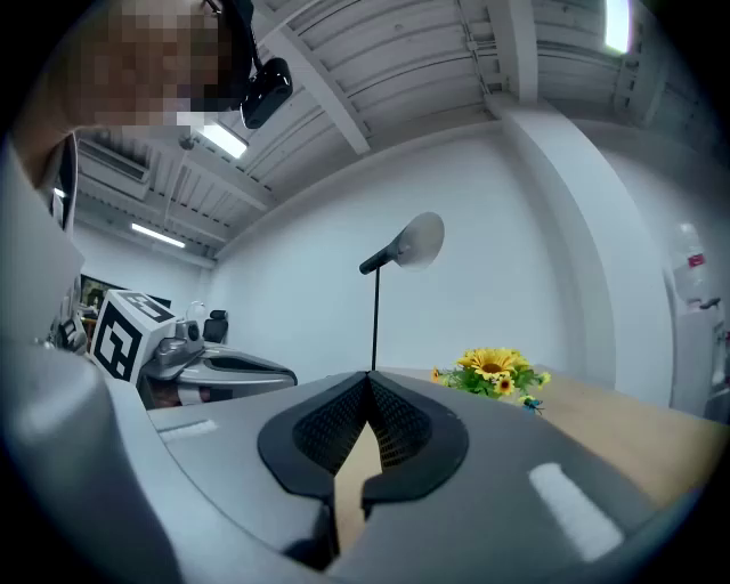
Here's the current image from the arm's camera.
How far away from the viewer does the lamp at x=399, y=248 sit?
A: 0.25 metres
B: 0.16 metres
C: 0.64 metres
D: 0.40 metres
D

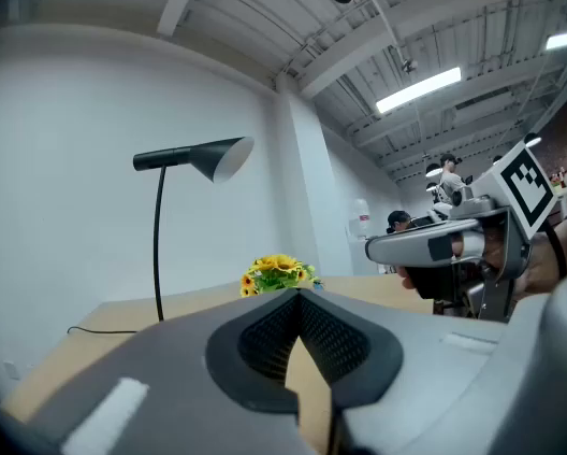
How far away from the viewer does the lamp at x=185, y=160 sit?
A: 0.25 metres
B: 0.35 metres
B

